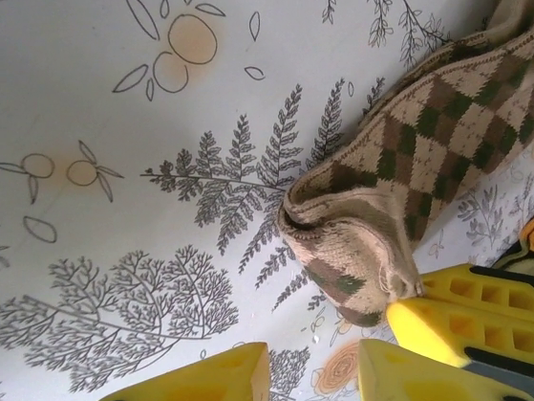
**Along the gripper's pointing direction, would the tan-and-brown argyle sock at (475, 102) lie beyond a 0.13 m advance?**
No

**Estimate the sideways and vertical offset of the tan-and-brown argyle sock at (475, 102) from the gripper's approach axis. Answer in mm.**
71 mm right, 48 mm up

